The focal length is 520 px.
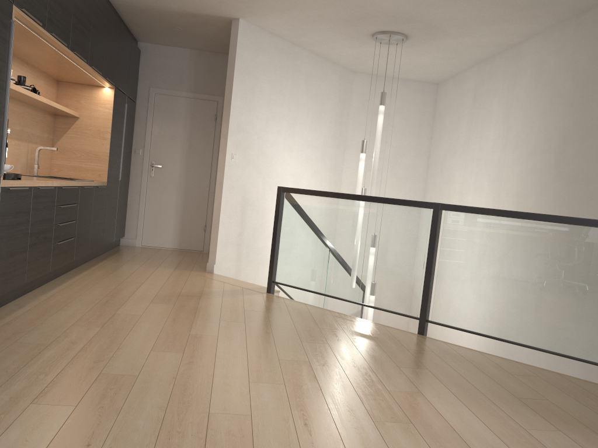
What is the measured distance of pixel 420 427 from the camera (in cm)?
228

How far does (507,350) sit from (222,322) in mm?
2846

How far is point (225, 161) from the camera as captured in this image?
5495 mm

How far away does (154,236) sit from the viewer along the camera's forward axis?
23.0 feet

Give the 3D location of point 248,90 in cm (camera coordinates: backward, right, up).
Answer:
(-563, -55, 145)

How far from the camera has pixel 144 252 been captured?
6.55 m

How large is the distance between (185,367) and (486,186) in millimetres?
4101

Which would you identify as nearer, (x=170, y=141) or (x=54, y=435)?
(x=54, y=435)

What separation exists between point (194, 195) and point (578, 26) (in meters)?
4.81

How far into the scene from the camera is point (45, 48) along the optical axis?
4.07m

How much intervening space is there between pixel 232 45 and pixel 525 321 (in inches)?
154

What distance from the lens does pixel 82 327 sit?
319cm

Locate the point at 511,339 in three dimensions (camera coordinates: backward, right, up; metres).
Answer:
(-3.52, 1.44, -0.78)

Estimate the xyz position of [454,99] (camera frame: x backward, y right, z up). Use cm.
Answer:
(-671, 202, 161)

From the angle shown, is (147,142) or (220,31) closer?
(220,31)

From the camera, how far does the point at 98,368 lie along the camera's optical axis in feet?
8.40

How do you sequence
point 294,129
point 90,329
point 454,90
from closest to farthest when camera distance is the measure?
point 90,329 < point 294,129 < point 454,90

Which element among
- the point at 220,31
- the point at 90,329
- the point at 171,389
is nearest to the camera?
the point at 171,389

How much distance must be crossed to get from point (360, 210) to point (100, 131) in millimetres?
3153

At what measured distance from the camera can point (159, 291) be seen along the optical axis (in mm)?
4397

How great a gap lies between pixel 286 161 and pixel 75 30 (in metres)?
2.79

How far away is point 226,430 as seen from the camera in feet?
6.76
